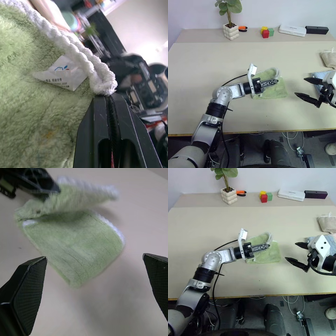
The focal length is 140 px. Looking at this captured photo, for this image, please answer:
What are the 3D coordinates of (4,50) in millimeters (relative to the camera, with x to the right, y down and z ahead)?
(-63, -27, 111)

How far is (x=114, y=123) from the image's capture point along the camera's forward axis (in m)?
0.069

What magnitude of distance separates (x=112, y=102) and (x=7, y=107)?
0.067 m

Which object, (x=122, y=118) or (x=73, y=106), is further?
(x=73, y=106)

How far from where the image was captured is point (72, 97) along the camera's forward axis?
0.102m

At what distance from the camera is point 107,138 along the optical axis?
0.061 metres

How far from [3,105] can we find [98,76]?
65 mm

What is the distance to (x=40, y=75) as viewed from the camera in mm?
111

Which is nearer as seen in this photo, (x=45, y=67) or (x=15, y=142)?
(x=15, y=142)

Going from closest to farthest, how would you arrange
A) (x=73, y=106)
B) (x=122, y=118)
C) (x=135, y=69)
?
(x=122, y=118) → (x=73, y=106) → (x=135, y=69)

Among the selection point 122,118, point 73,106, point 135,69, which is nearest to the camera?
point 122,118

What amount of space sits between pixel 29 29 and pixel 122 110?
10.5cm

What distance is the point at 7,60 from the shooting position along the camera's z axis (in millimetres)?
112

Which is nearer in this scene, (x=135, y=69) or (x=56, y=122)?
(x=56, y=122)

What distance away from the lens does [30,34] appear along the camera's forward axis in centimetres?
12.3

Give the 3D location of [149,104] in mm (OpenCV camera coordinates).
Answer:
(99, 31, 199)

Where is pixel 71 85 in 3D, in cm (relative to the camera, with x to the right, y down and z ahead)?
(-0.9, 0.2, 10.4)

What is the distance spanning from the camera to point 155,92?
19.8 centimetres

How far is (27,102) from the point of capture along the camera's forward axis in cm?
9.6

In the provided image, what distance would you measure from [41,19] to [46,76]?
0.056 m

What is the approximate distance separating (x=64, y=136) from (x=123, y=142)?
0.120 ft

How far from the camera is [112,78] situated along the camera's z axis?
9.0 cm
